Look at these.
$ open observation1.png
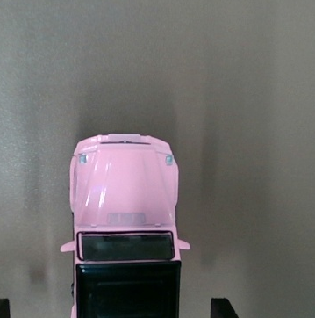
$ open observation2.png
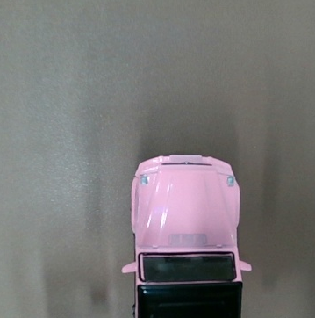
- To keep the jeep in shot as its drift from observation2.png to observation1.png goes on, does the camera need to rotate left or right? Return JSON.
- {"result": "left"}
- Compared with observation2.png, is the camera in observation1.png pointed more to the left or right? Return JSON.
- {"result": "right"}
